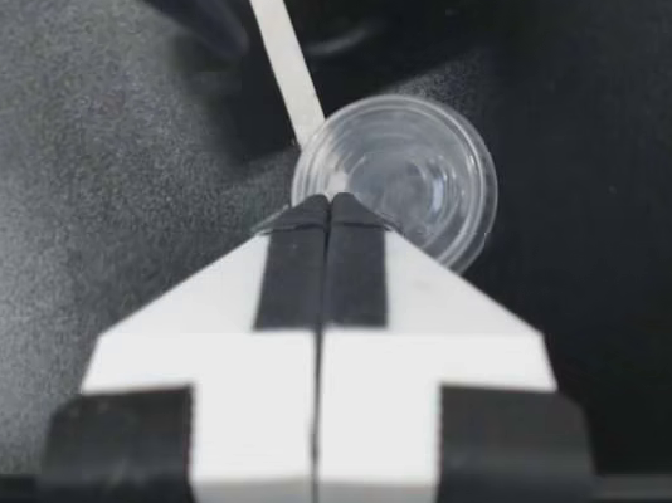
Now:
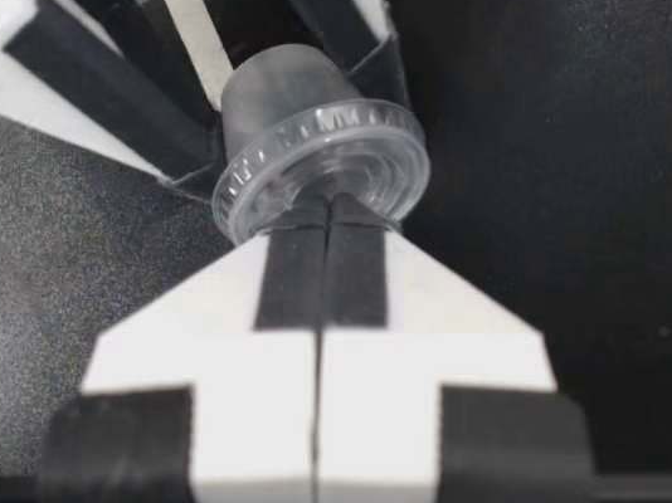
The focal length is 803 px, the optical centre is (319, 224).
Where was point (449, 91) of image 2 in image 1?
[524, 151]
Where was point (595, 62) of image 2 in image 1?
[659, 138]
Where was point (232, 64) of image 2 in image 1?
[323, 109]
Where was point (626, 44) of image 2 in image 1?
out of view
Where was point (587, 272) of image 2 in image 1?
[639, 325]
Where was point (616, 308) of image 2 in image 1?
[664, 360]
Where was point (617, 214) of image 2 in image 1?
[670, 275]
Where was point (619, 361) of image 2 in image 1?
[664, 408]
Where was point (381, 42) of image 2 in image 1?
moved
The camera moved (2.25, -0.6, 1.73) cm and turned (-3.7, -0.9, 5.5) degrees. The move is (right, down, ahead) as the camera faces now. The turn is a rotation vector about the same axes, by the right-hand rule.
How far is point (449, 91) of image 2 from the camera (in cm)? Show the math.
In image 1: (524, 151)
Lens distortion: small
With the camera's turn undone = (524, 151) rotated by (3.7, 0.9, -5.5) degrees = (529, 78)
Disparity in x = 529 - 449 = 80 px
Pixels from centre = 529 - 319 = 210 px
Depth = (focal length * move right - pixels from centre * move ahead) / disparity = (803 * 2.25 - 210 * 1.73) / 80 = (1806.75 - 363.3) / 80 = 1443.45 / 80 = 18.0 cm
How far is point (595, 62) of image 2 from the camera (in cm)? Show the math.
In image 1: (659, 138)
Lens distortion: small
With the camera's turn undone = (659, 138) rotated by (3.7, 0.9, -5.5) degrees = (665, 51)
Disparity in x = 665 - 595 = 70 px
Pixels from centre = 665 - 319 = 346 px
Depth = (focal length * move right - pixels from centre * move ahead) / disparity = (803 * 2.25 - 346 * 1.73) / 70 = (1806.75 - 598.58) / 70 = 1208.17 / 70 = 17.3 cm
